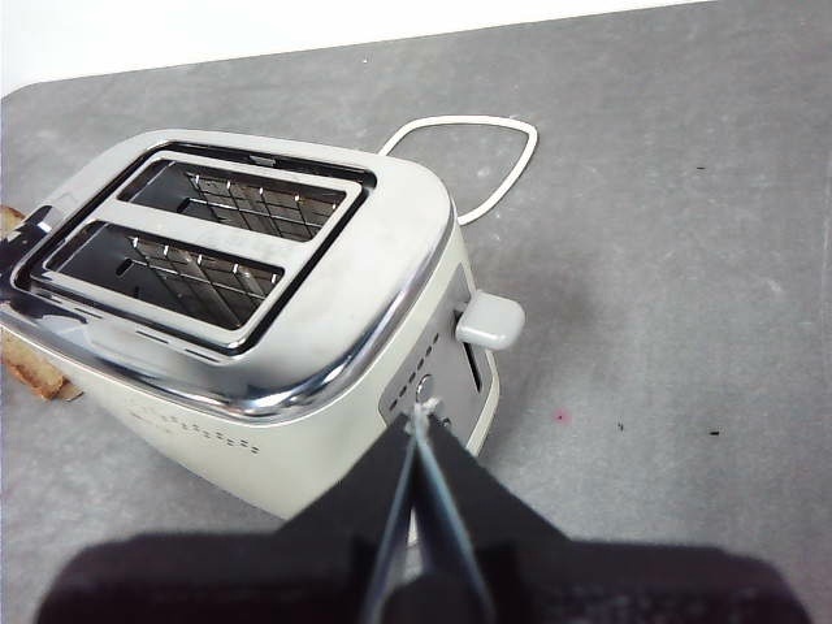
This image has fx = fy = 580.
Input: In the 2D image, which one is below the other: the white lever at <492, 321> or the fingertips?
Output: In the 2D image, the fingertips are below the white lever at <492, 321>.
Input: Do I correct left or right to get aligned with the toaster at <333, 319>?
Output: That's left.
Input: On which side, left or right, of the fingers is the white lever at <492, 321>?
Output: Right for the white lever at <492, 321>.
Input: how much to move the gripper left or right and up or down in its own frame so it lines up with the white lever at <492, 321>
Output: The gripper should go 31 millimetres right and 30 millimetres down.
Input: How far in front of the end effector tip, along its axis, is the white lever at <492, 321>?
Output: About 134 millimetres.
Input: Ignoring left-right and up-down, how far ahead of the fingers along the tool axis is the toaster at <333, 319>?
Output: It's 99 millimetres.
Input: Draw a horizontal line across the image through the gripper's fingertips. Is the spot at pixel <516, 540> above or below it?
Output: The spot at pixel <516, 540> appears below the gripper's fingertips in the image.
